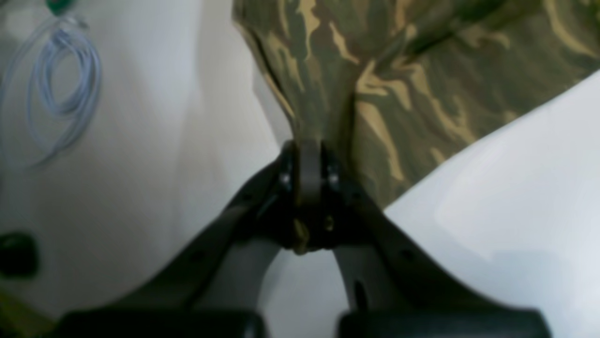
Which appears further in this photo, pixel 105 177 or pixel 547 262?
pixel 105 177

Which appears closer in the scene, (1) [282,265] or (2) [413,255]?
(2) [413,255]

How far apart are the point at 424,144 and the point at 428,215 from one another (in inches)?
1.95

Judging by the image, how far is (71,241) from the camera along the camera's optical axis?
324 millimetres

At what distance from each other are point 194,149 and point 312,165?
189 millimetres

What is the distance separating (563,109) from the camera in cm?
14.2

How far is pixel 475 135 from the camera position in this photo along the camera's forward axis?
15.2 cm

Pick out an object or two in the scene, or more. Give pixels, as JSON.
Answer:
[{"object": "cloth", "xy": [412, 85]}]

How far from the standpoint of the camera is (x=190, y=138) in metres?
0.26

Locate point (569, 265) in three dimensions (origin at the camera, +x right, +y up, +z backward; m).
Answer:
(0.149, -0.053, -0.141)

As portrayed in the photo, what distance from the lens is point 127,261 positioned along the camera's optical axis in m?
0.28

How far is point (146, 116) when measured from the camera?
282 millimetres

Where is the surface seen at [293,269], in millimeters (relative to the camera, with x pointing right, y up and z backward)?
(-9, -79, -206)

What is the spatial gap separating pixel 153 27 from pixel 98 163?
0.17 meters

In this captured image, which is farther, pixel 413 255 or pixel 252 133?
pixel 252 133

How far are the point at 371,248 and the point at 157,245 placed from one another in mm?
268

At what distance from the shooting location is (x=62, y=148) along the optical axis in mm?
338

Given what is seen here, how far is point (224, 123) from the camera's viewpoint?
23.9cm
